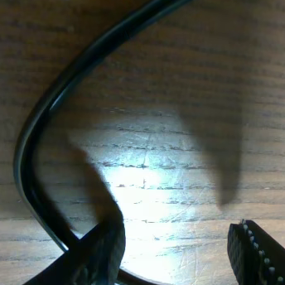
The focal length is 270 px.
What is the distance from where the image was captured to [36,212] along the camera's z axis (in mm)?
87

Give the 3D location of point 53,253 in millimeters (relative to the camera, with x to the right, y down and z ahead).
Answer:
(-31, 39, 100)

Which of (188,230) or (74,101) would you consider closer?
(74,101)

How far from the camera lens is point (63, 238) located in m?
0.10

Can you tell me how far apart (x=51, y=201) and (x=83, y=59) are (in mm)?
46

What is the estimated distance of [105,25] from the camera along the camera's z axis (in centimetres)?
6.3

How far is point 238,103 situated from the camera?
0.258 ft

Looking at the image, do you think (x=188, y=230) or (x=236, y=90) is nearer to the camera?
(x=236, y=90)

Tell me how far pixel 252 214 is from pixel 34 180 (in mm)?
82

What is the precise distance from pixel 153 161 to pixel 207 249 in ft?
0.18

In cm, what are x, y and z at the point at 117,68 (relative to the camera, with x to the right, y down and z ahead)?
(-0.6, -1.9, 6.9)

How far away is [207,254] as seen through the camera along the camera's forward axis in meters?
0.12

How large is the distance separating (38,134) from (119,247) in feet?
0.17

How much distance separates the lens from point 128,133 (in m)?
0.08

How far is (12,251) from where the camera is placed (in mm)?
97

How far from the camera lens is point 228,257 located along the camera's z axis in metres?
0.11

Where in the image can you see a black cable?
(24, 156)
